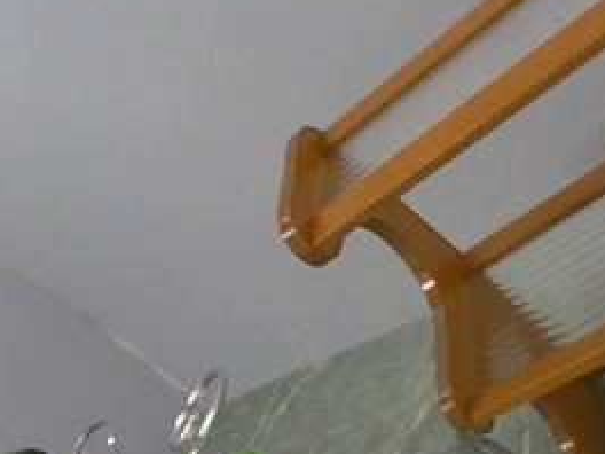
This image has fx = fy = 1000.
1. Relative to the camera, is the point at column 90, row 312 farther off than the point at column 516, row 92?
A) Yes
B) No
A
2. So how far away from us is the point at column 177, row 301 in this picture?
A) 41.7 in
B) 127.8 in
C) 73.0 in
D) 23.8 in
A
3. whether the point at column 422, row 349 is farther from the viewer than the point at column 523, row 163
A) No
B) Yes
B
4. the depth at the point at column 365, row 427?
A) 21.2 in
B) 36.3 in
B
5. Kindly provide the distance between the point at column 177, row 301 and the point at column 90, row 312.
A) 9.9 in
B) 6.8 in
C) 4.7 in
D) 14.4 in
C
6. What's the distance to the point at column 505, row 170 from the camera position?
A) 32.3 in
B) 21.0 in
C) 8.9 in
D) 13.7 in
A
